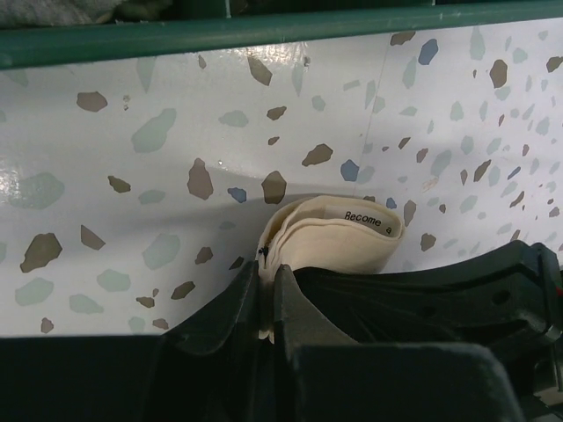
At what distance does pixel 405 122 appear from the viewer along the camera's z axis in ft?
0.689

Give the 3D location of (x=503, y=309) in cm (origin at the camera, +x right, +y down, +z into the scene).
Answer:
(8.5, 3.7, 13.3)

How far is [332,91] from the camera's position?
17.9 cm

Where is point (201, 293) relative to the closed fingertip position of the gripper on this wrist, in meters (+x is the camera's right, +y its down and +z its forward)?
(-0.040, 0.020, 0.043)

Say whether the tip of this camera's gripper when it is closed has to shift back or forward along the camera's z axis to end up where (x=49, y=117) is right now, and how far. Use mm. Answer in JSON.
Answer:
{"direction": "back", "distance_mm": 20}

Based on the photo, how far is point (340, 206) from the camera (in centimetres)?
19.6

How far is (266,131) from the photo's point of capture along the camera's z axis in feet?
0.561

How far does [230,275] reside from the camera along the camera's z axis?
19.6 centimetres

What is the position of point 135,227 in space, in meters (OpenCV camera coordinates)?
(-0.071, 0.006, 0.160)

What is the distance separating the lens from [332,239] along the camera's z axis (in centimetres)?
18.4

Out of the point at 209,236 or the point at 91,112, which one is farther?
the point at 209,236

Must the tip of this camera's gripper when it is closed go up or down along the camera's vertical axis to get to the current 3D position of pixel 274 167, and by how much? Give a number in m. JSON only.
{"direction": "up", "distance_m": 0.049}

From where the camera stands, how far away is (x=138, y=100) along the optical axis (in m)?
0.140

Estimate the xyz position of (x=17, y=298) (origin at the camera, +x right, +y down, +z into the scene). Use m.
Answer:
(-0.118, 0.037, 0.149)

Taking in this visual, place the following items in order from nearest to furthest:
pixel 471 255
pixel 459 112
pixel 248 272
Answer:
pixel 248 272
pixel 459 112
pixel 471 255

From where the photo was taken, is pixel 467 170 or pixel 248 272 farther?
pixel 467 170

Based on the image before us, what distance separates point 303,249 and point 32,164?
124mm

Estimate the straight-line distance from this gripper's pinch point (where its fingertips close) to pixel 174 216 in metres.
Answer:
0.055

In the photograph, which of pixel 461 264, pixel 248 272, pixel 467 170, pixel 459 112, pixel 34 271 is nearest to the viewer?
pixel 248 272

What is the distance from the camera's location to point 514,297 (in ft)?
0.438

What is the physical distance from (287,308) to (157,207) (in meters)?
0.096

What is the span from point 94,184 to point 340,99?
127 mm

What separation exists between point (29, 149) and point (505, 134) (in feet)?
0.982

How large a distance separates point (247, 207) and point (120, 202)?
6.1 cm

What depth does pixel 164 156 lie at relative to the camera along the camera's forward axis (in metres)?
0.154

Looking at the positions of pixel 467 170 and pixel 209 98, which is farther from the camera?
pixel 467 170

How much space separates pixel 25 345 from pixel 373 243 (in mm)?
175
